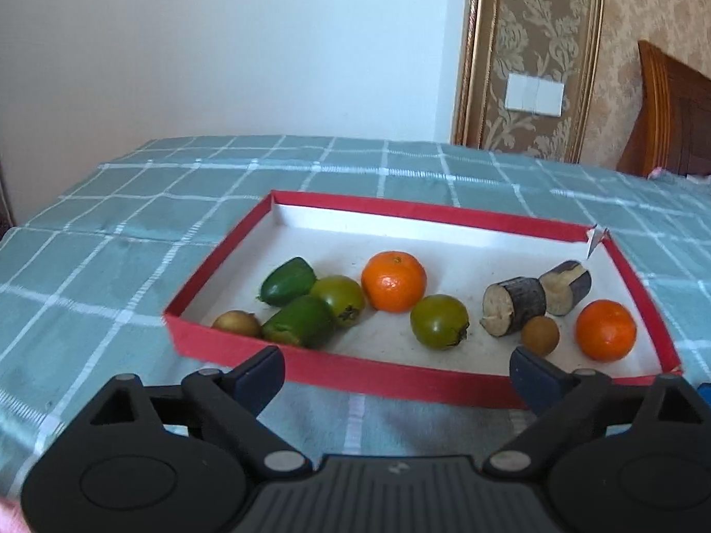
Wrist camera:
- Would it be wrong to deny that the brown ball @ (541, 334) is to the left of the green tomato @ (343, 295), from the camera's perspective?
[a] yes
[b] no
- b
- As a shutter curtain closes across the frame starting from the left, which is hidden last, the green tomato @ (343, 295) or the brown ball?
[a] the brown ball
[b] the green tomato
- a
